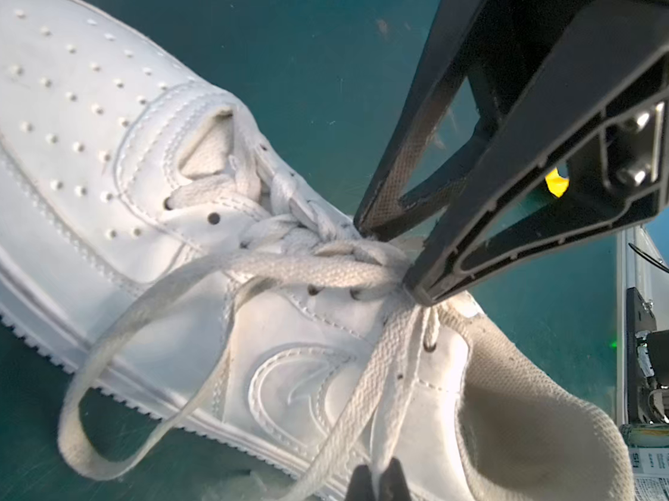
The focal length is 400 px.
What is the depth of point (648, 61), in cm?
8.5
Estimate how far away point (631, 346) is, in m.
0.486
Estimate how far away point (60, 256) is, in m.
0.129
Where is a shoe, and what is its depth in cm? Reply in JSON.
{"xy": [111, 202], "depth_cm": 13.4}
